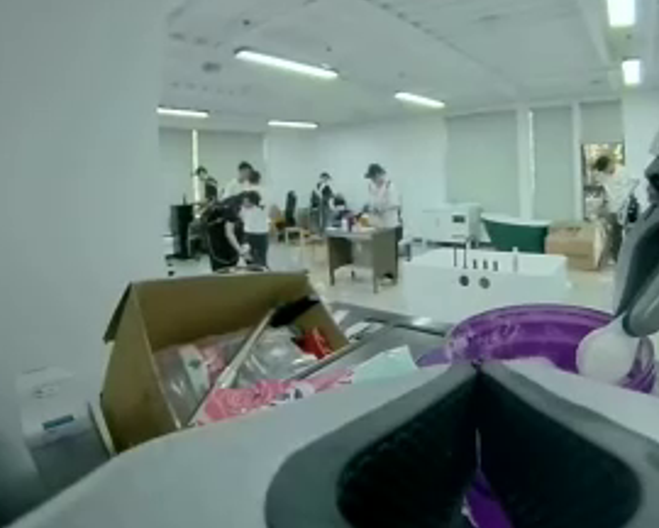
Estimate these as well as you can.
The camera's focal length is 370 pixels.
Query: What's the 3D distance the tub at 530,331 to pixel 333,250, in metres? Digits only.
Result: 4.611
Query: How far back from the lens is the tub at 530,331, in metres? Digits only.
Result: 0.329
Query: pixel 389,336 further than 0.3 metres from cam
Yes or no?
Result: Yes.
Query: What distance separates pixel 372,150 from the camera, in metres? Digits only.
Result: 5.117
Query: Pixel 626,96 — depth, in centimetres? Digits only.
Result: 317.0
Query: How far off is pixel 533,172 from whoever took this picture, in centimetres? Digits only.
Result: 424.0
